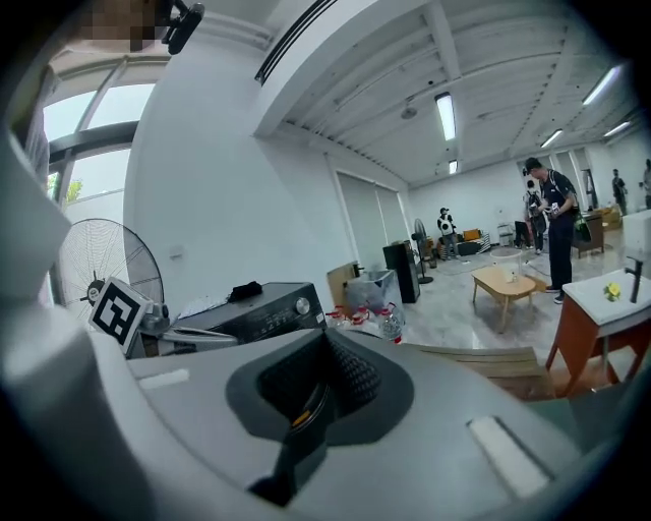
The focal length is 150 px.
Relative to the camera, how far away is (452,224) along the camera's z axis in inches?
149.66

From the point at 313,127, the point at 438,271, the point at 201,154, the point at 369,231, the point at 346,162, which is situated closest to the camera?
the point at 201,154

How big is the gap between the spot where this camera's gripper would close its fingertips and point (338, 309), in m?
1.382

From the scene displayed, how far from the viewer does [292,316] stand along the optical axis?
55.7cm

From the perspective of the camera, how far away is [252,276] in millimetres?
1219

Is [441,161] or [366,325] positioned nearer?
[366,325]

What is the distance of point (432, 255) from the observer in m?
4.620

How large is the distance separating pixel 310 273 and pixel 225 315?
120.7cm

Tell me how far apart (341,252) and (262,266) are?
3.535 feet

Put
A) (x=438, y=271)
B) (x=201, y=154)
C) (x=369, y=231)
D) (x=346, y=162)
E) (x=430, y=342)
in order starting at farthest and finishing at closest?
(x=438, y=271)
(x=369, y=231)
(x=346, y=162)
(x=430, y=342)
(x=201, y=154)

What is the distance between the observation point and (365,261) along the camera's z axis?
2.719 metres

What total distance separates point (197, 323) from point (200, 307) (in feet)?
0.749

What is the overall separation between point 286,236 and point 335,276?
76.2cm

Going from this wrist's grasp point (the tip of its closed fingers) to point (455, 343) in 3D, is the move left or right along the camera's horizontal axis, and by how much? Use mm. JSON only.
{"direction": "right", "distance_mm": 1335}

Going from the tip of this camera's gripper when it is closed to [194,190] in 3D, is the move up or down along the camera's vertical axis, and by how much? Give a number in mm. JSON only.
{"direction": "up", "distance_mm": 564}

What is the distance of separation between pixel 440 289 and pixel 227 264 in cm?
334.2

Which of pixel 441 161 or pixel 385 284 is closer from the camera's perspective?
pixel 385 284

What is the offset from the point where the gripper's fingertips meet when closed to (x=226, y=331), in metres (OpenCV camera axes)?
(-0.294, 0.176, 0.281)

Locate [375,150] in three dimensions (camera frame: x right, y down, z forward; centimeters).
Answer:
(97.8, -208.4, 262.6)

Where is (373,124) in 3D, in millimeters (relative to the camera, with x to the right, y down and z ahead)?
(718, -1983, 1865)

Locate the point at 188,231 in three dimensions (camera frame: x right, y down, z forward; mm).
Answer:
(-1019, -175, 906)

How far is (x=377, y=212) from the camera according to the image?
3435 millimetres

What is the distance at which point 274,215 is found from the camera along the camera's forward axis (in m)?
1.434

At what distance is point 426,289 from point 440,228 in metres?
2.449

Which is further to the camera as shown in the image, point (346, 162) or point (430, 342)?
point (346, 162)

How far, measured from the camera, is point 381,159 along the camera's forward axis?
3043 mm

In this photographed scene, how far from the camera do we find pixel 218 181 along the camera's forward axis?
108.0 centimetres
